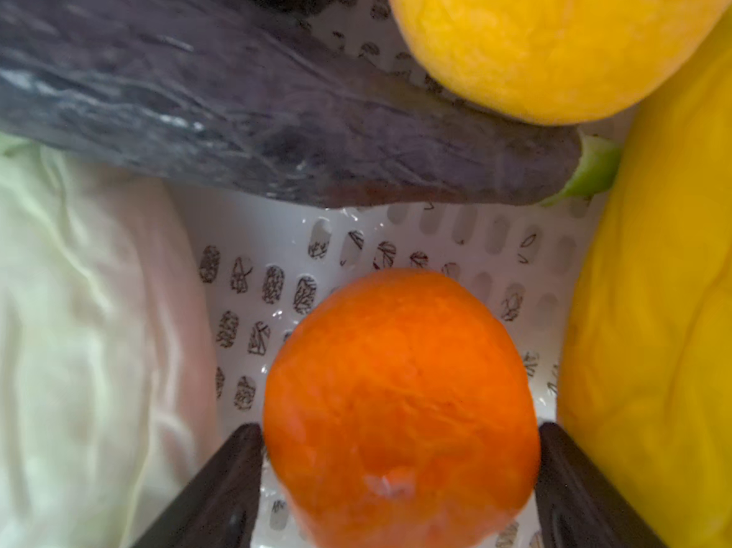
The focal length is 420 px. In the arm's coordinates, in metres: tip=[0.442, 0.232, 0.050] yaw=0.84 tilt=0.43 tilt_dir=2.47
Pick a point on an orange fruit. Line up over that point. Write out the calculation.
Orange fruit: at (400, 366)
Where the gripper would land: (394, 450)
Offset right in the picture ≈ 0.001 m
Offset up in the picture ≈ 0.025 m
Picture right, in the arm's axes = (cos(yaw), sin(yaw)) = (cos(0.84), sin(0.84)) = (0.667, 0.745)
Picture up, in the arm's axes = (-sin(yaw), cos(yaw)) = (-0.745, 0.667)
Move = offset right × picture right + offset up × picture up = 0.001 × (0.667, 0.745) + 0.025 × (-0.745, 0.667) = (-0.018, 0.017) m
Goal = tip + move = (0.442, 0.232) + (-0.018, 0.017) = (0.424, 0.249) m
Length of the move = √((-0.018)² + 0.017²) = 0.025 m
Lined up before the move (within 0.02 m)? 0.025 ≥ 0.02, so no
